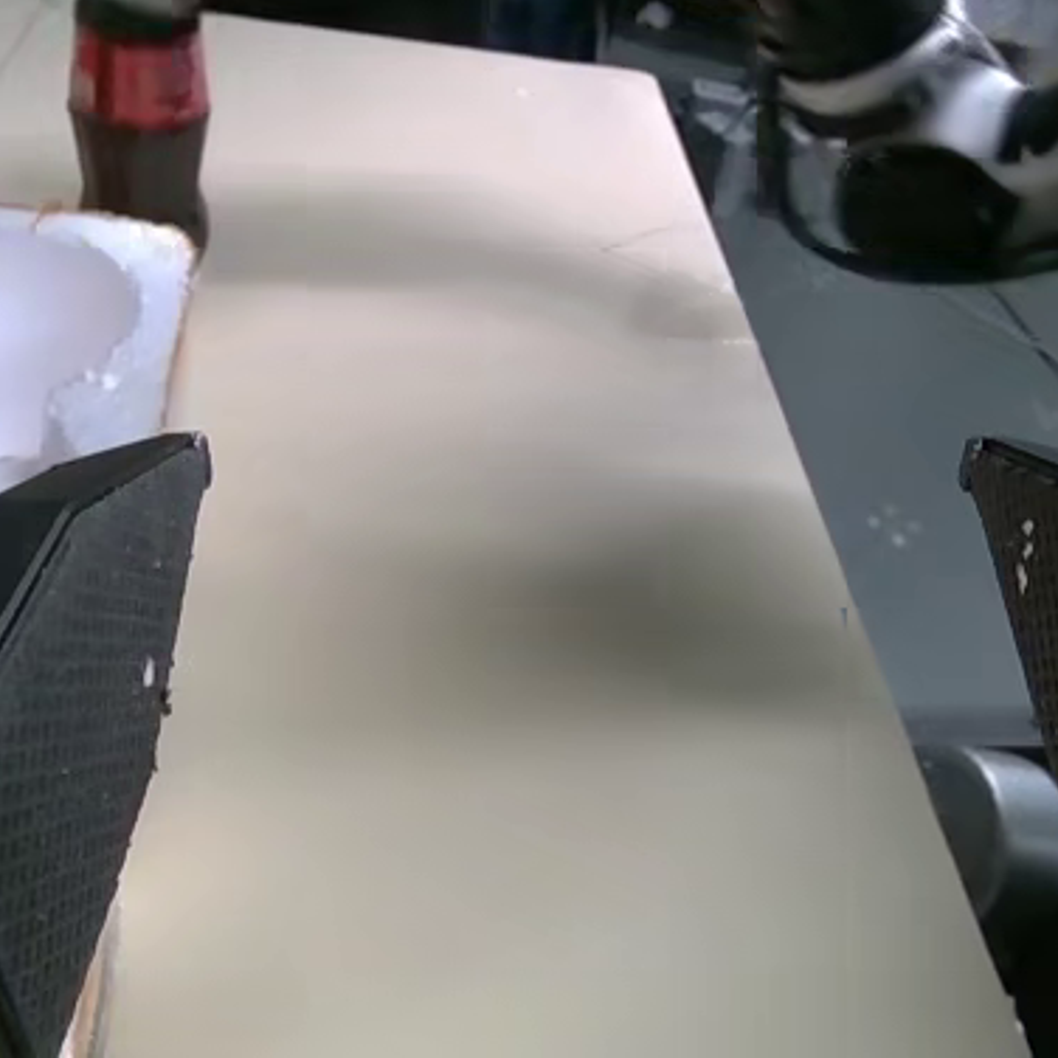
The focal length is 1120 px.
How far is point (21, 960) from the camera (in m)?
0.064
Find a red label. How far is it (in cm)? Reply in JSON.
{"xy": [128, 85], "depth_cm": 42.1}
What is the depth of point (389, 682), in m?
0.335
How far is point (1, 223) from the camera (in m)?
0.323
